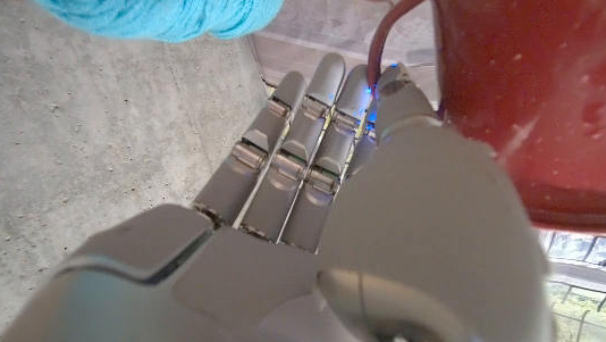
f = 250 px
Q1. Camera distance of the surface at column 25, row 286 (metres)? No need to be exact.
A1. about 0.39 meters

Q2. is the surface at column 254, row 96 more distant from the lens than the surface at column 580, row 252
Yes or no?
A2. yes

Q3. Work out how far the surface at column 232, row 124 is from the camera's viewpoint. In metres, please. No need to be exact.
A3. about 0.72 meters

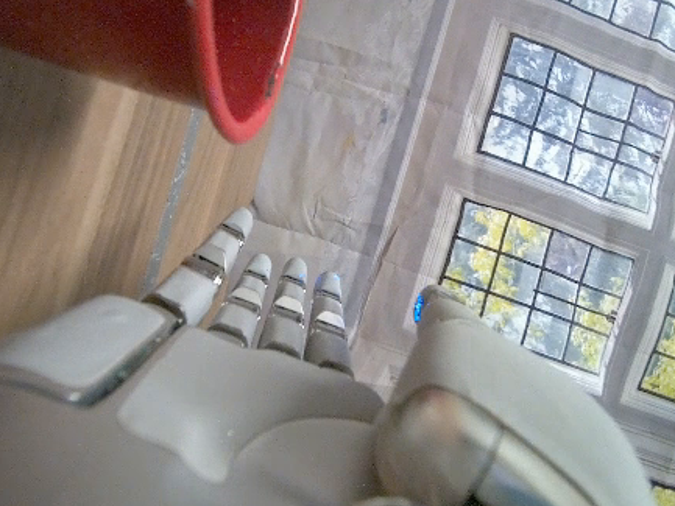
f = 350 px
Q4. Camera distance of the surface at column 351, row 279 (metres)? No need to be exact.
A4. about 0.50 meters

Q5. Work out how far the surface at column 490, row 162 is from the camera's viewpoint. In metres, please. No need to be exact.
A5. about 0.53 meters

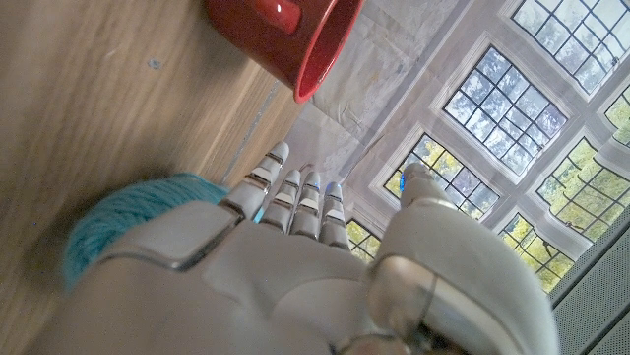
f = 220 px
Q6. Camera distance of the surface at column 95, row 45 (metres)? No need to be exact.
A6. about 0.10 meters

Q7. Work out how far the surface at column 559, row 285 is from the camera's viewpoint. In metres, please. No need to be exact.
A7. about 0.64 meters

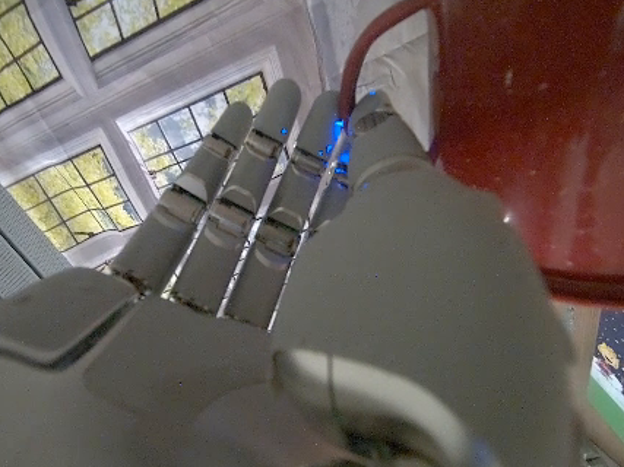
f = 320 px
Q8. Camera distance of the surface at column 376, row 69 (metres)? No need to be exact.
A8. about 0.55 meters

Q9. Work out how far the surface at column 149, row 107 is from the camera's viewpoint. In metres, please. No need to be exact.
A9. about 0.53 meters

